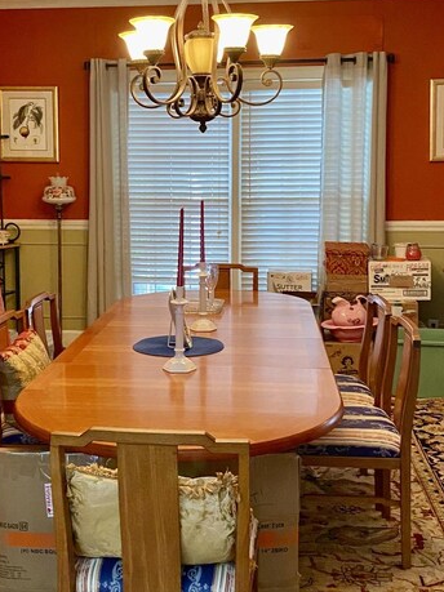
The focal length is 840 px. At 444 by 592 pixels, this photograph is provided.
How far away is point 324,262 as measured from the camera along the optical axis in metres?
5.85

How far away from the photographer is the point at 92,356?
3.09 metres

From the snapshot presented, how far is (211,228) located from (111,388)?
12.1 feet

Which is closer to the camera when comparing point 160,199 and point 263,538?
point 263,538

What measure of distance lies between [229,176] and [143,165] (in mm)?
640

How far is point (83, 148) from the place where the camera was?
20.3 feet

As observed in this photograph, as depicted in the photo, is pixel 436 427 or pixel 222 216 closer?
pixel 436 427

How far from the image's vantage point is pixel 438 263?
613 cm

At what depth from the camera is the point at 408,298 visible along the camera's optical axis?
562 cm

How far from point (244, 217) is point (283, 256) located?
16.0 inches

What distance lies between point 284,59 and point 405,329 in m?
3.37

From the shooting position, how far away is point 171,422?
7.56 feet

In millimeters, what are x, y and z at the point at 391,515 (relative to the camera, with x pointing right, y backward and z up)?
(706, -3587, -915)

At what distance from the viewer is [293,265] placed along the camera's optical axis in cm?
625

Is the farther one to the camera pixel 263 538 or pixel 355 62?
pixel 355 62

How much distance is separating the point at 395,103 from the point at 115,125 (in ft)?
6.61

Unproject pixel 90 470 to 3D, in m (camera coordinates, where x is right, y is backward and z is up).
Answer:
(-0.32, -2.03, -0.42)

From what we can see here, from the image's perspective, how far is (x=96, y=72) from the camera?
19.6ft

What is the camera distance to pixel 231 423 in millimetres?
2307

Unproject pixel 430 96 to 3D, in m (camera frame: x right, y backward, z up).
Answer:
(1.47, -5.95, 1.41)

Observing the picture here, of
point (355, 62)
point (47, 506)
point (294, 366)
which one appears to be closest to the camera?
point (47, 506)

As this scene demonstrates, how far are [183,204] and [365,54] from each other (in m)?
1.66

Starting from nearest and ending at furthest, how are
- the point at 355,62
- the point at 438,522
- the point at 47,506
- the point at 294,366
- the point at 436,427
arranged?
the point at 47,506
the point at 294,366
the point at 438,522
the point at 436,427
the point at 355,62
